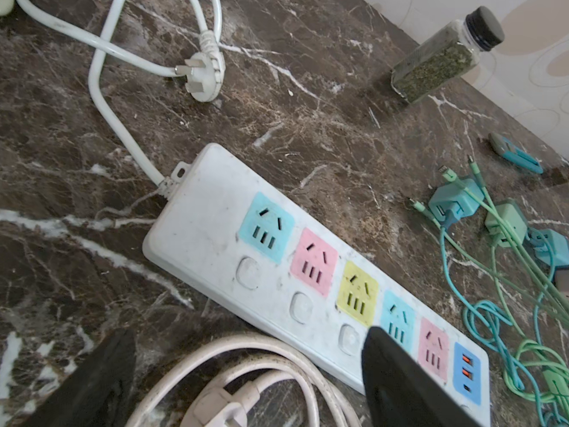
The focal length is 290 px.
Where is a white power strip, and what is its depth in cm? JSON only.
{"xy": [231, 238], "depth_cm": 17.6}
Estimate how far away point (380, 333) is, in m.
0.088
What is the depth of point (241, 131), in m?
0.241
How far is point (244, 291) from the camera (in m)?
0.169
